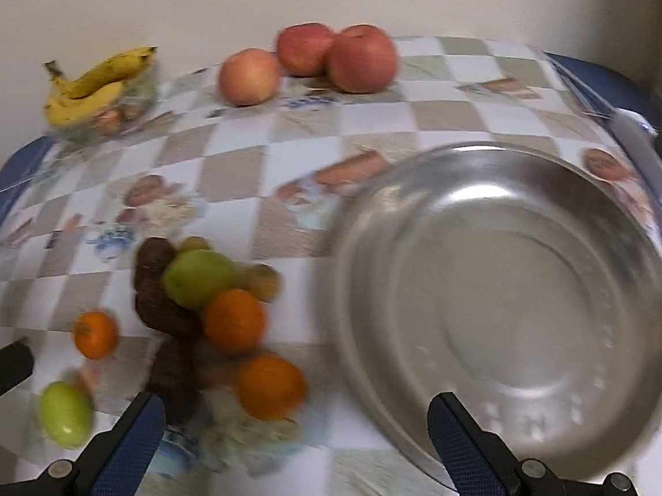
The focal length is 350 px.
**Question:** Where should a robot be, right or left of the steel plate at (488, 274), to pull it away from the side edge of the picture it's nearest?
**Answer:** left

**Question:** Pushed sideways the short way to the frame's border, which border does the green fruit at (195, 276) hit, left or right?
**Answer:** left

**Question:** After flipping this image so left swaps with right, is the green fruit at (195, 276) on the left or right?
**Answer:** right

